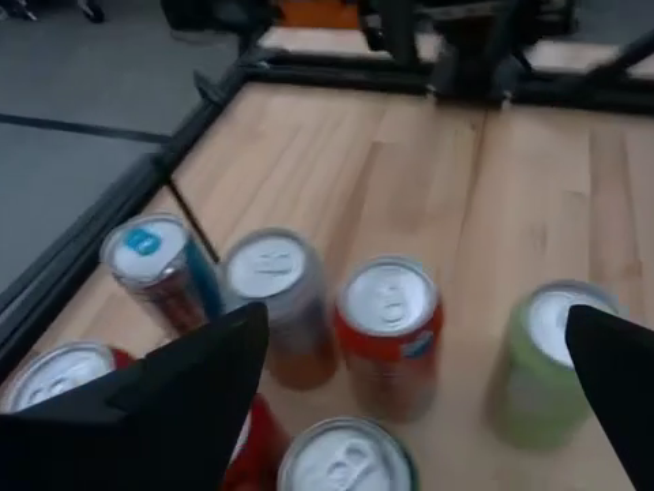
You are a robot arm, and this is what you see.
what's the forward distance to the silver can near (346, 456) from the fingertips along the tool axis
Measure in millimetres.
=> 55
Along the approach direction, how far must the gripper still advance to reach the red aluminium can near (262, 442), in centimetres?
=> 8
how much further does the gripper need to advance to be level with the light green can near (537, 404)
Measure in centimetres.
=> 12
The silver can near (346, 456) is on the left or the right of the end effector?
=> left
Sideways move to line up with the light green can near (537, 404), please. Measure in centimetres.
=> right 8
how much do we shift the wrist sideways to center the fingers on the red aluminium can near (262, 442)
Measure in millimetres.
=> left 72
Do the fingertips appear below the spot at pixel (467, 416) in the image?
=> no
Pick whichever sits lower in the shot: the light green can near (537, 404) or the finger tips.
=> the light green can near (537, 404)
